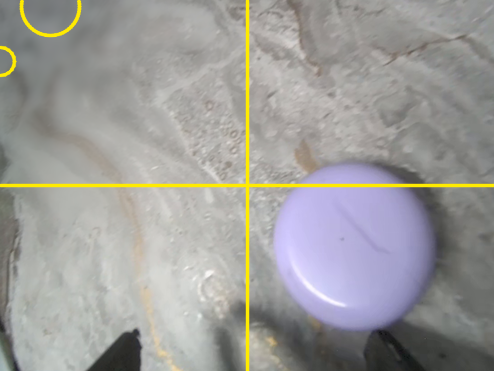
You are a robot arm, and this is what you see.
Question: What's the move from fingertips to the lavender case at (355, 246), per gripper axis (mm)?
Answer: 32 to the right, 29 up, 11 forward

